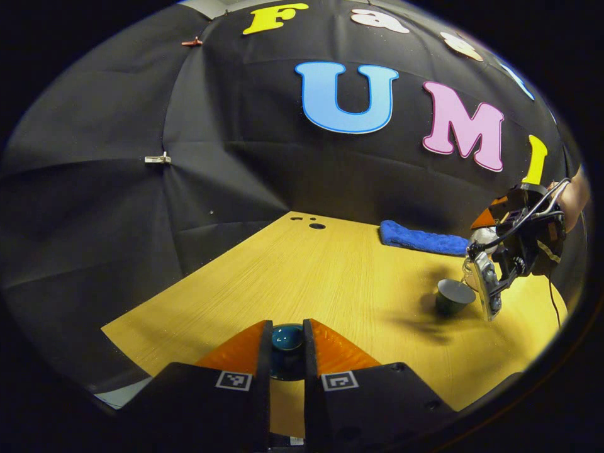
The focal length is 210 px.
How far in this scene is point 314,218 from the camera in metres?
0.85

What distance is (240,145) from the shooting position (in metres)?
0.71

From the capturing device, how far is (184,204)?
0.65 meters

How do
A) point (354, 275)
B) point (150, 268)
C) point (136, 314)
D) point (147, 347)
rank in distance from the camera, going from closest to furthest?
point (147, 347) → point (136, 314) → point (354, 275) → point (150, 268)

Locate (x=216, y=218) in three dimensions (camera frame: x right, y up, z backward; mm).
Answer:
(-350, 41, -784)

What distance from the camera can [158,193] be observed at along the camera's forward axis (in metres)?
0.55

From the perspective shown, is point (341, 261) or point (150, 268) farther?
point (150, 268)

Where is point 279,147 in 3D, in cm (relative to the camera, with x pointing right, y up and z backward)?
(-8.0, 32.8, -69.3)

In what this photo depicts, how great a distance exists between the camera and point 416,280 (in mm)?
393

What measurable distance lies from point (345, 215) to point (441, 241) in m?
0.39

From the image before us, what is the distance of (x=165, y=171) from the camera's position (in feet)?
1.82

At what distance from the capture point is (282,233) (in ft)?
2.08

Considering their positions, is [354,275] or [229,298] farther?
[354,275]

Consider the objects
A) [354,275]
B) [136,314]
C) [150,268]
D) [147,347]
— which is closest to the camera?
[147,347]

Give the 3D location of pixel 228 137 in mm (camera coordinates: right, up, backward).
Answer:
(-277, 392, -680)

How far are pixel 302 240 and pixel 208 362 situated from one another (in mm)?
522

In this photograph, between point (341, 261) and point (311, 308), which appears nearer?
point (311, 308)

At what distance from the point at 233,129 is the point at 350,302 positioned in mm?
745

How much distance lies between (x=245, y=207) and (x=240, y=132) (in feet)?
1.16

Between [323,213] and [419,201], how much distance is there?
0.38 meters

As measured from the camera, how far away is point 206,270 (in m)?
0.36

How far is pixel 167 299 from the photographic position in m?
0.25

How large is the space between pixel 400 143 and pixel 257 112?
518 mm
